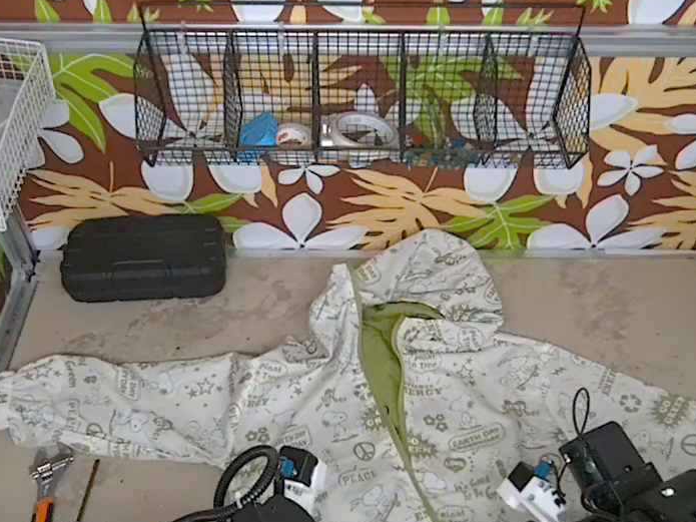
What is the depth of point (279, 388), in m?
1.030
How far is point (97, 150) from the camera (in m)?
1.112
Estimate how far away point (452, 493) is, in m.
0.952
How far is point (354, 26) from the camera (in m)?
0.941
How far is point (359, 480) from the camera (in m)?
0.956
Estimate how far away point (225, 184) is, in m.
1.167
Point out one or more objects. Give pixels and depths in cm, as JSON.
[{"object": "blue object in basket", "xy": [263, 130], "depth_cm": 94.4}, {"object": "larger tape roll", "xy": [379, 130], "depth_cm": 99.5}, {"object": "black plastic case", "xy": [104, 257], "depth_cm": 116.1}, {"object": "black wire shelf basket", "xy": [256, 82], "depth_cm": 97.7}]
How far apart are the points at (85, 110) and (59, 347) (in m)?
0.352
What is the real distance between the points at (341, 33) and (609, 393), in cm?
61.6
